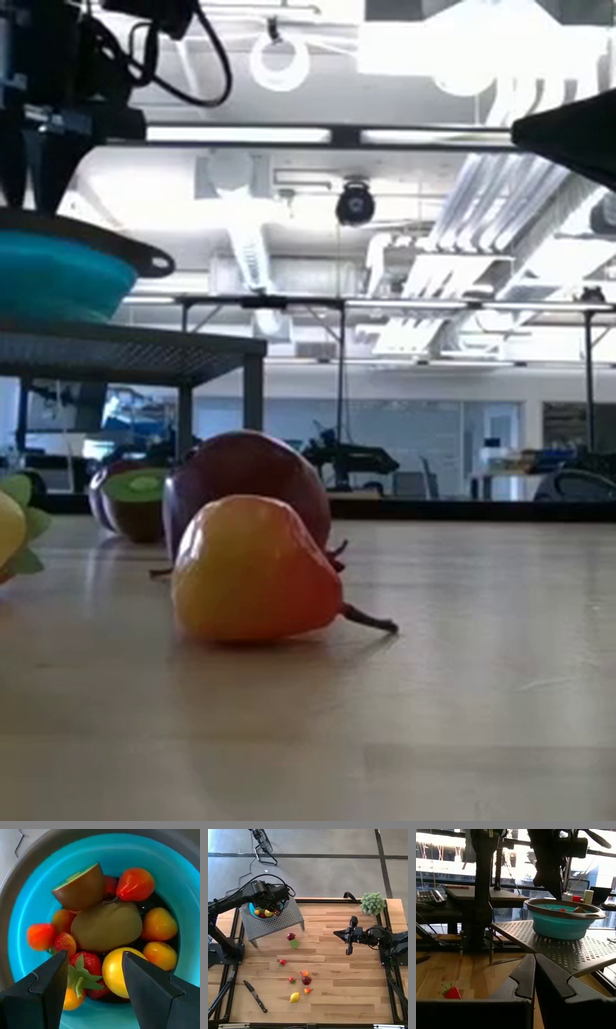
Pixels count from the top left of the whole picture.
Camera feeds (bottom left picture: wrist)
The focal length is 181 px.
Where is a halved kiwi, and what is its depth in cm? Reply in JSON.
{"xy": [78, 884], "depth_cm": 14.7}
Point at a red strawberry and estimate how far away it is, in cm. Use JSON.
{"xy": [136, 883], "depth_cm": 15.1}
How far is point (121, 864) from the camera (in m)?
0.165
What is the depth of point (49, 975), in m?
0.073
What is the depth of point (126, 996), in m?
0.149
